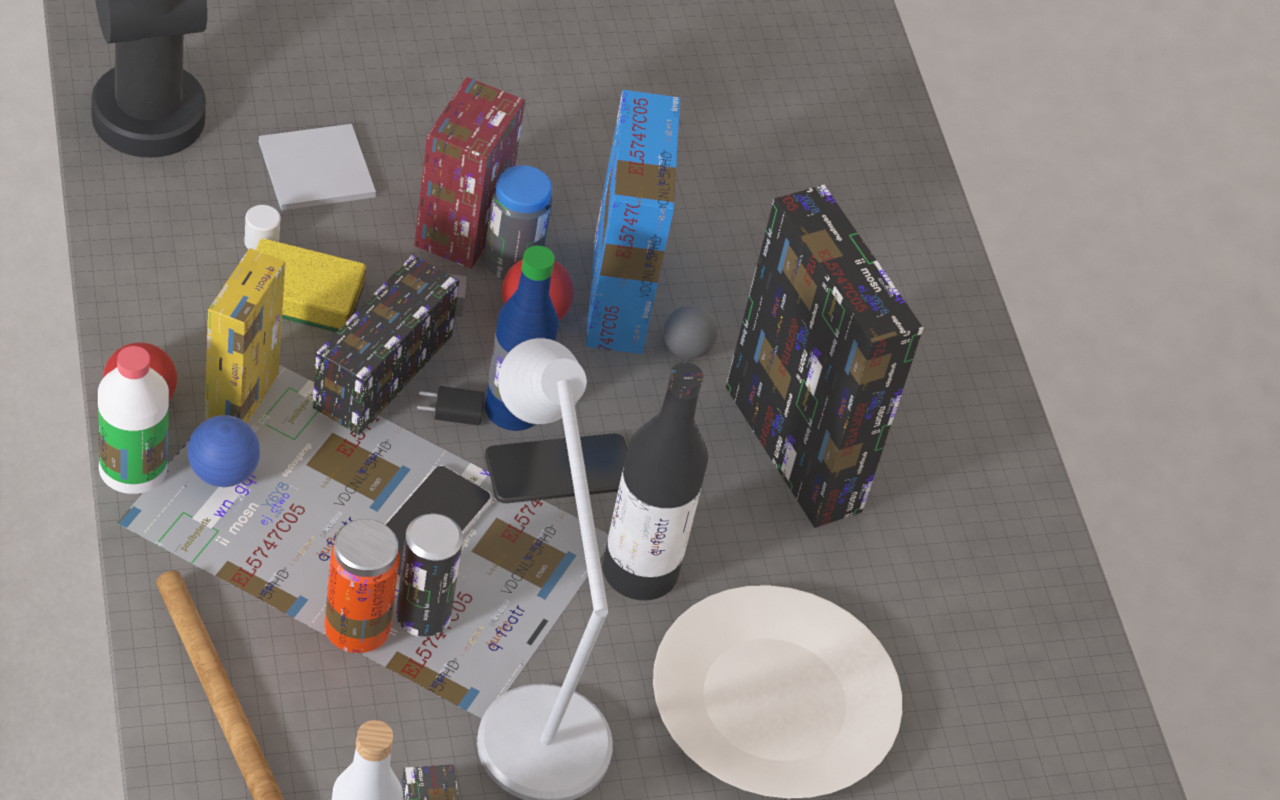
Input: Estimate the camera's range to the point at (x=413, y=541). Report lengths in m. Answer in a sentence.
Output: I'd say 2.59 meters.
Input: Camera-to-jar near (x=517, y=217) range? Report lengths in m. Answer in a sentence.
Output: The depth is 2.91 meters.
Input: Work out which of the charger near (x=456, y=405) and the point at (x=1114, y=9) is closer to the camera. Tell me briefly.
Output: the charger near (x=456, y=405)
